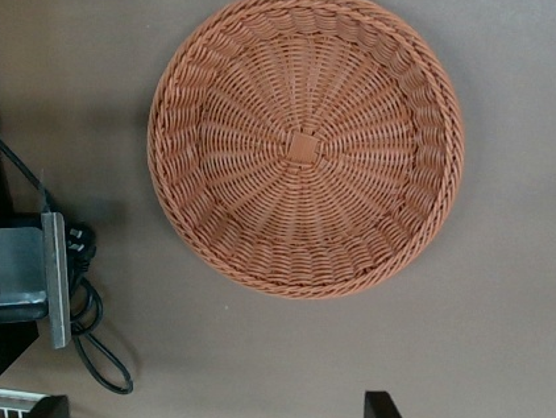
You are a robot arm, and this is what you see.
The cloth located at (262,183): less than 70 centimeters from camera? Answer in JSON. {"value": null}
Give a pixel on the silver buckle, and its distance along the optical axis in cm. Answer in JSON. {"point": null, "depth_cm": null}
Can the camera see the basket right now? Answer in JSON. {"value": true}
